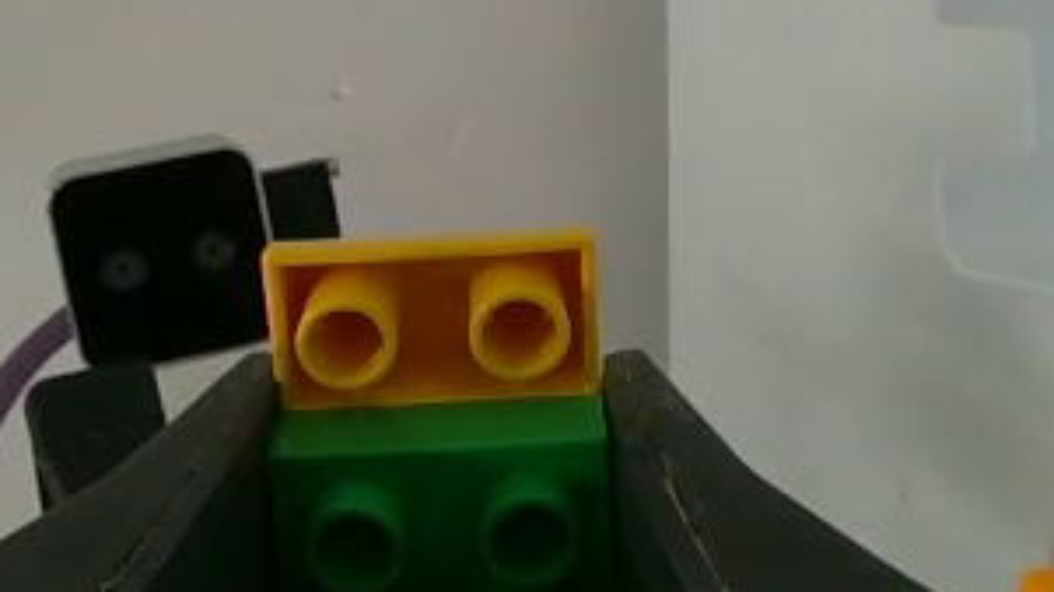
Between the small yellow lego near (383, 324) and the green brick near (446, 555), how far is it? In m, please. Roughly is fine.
0.02m
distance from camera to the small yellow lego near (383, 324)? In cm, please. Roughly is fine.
12cm
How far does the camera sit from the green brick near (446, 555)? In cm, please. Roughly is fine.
12cm
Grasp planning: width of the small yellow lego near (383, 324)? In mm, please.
15mm
